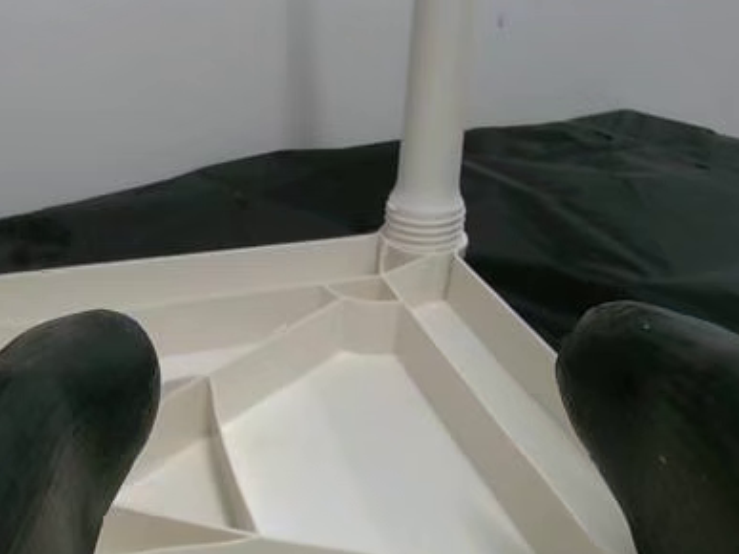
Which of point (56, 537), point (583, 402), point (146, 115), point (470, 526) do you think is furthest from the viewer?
point (146, 115)

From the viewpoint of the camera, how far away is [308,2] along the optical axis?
0.527 metres

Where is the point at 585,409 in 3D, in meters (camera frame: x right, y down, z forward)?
(0.027, 0.017, 0.099)

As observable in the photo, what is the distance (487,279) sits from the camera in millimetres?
437

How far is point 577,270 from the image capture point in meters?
0.425

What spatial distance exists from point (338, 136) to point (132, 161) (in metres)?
0.155

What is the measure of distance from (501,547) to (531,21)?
488 millimetres

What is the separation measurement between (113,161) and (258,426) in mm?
247

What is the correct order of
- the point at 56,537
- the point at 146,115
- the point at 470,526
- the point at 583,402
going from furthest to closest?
the point at 146,115 > the point at 470,526 > the point at 583,402 > the point at 56,537

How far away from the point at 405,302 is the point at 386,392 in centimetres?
4.3

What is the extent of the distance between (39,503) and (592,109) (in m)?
0.715

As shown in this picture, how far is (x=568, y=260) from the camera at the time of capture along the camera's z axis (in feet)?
1.424

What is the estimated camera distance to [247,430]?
326 mm

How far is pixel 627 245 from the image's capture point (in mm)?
455

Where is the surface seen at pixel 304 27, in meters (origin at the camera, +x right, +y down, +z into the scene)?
(-0.045, -0.169, 0.533)

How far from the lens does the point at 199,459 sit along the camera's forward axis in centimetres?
30.8

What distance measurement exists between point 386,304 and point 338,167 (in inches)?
7.09

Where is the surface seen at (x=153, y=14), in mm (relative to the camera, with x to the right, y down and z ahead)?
(-133, -162, 476)

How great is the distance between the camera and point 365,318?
371mm

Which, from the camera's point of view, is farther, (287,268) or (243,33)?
(243,33)

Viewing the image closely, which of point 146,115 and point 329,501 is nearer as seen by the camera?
point 329,501

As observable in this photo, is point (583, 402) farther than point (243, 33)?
No

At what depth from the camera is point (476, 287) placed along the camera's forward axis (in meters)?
0.390
